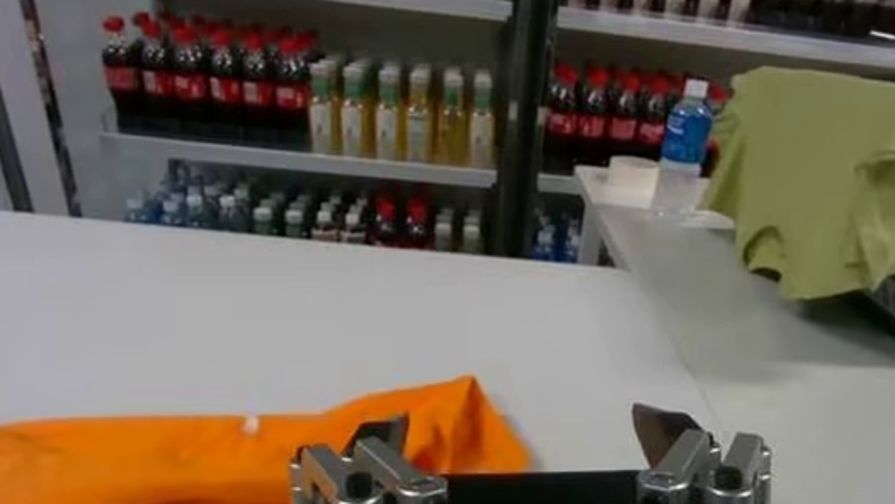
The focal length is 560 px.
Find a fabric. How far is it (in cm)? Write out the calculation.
Pixel: (832, 140)
Opposite edges: (812, 296), (846, 76)
Apparent span = √((846 − 812)² + (296 − 76)²) = 223 px
Physical span ≈ 20.5 cm
Distance = focal length × physical span / apparent span = 560 × 20.5 / 223 = 51.5 cm
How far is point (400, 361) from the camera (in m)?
0.426
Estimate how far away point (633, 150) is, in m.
1.324
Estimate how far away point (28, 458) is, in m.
0.291
